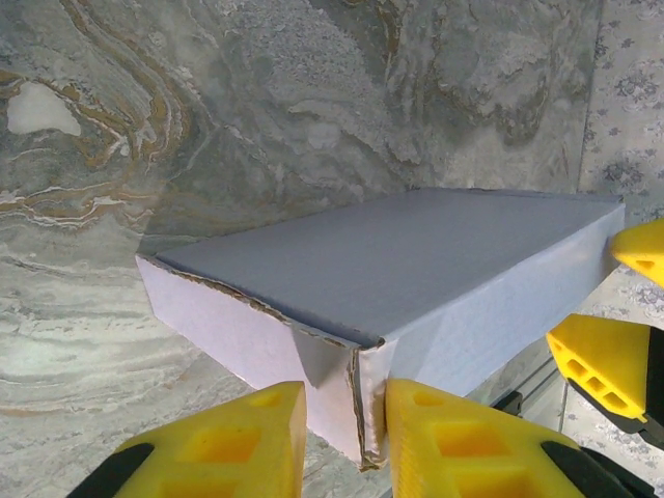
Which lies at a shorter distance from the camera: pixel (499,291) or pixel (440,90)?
Pixel (499,291)
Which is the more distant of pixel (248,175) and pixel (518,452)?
Pixel (248,175)
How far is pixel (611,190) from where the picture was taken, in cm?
About 58.6 cm
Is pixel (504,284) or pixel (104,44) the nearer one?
Pixel (504,284)
